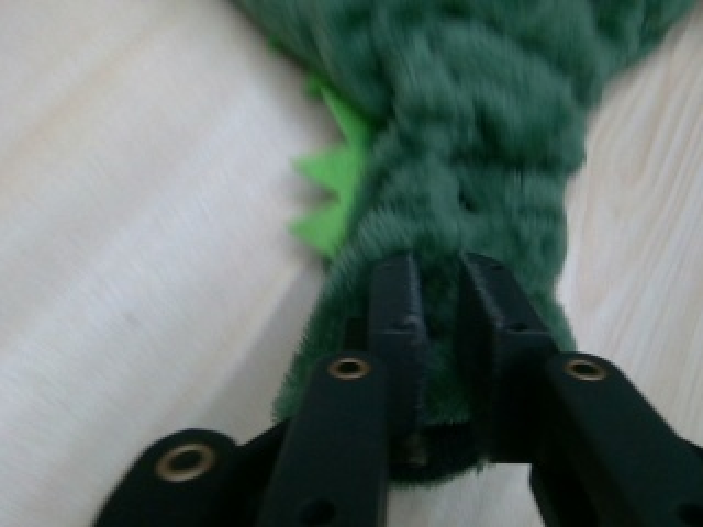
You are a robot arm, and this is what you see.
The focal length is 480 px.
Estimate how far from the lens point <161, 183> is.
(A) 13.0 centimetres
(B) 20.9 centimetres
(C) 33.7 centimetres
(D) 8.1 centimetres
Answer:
A
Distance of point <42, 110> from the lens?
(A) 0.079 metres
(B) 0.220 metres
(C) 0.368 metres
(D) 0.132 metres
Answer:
D
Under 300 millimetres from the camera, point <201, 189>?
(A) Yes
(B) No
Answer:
A
